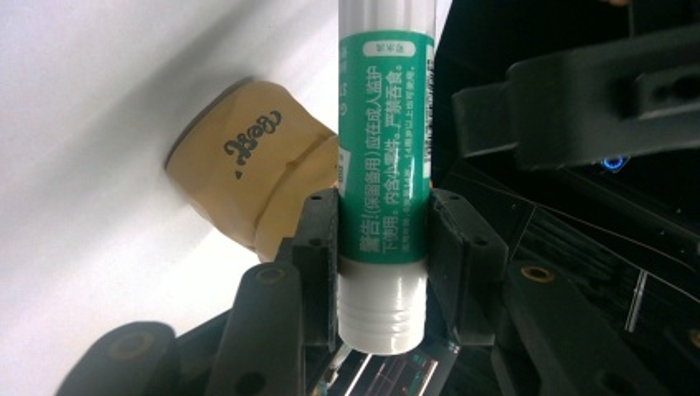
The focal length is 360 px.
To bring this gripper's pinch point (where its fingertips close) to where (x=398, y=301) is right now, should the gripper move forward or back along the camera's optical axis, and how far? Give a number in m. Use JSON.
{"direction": "back", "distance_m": 0.021}

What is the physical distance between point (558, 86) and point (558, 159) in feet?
0.045

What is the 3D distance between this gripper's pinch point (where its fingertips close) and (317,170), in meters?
0.058

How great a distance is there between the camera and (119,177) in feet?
0.507

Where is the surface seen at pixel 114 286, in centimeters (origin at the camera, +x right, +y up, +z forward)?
(-12.5, -4.7, 18.9)

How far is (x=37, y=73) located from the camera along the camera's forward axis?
0.351 ft

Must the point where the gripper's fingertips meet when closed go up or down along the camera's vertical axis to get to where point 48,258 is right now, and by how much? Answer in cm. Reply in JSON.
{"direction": "down", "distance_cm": 1.8}

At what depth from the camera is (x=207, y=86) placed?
172 millimetres

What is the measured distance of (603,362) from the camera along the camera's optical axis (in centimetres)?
4.9

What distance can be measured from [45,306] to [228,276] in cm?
16.2

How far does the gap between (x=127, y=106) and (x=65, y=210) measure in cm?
4.8

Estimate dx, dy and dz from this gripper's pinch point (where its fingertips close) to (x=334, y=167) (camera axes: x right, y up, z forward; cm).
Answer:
(-1.6, 2.0, 5.3)

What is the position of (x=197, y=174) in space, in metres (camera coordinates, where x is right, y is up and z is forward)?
(-0.071, 0.011, 0.167)

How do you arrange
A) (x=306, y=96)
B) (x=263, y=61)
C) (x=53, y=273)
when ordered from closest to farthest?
1. (x=53, y=273)
2. (x=263, y=61)
3. (x=306, y=96)

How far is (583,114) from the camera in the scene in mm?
66

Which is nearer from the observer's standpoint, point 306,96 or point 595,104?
point 595,104

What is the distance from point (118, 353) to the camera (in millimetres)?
55

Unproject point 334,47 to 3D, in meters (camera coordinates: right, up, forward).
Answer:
(-0.011, 0.111, 0.264)

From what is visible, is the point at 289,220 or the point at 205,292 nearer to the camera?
the point at 289,220

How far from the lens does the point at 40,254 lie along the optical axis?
0.141 metres

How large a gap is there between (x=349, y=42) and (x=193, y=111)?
0.118m

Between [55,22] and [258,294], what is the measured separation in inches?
4.17

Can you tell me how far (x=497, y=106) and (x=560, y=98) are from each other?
60 millimetres

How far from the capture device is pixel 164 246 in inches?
8.25

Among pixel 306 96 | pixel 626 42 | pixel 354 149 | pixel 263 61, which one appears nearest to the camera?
pixel 626 42

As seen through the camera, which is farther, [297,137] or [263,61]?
[263,61]

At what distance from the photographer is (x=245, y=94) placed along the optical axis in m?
0.178
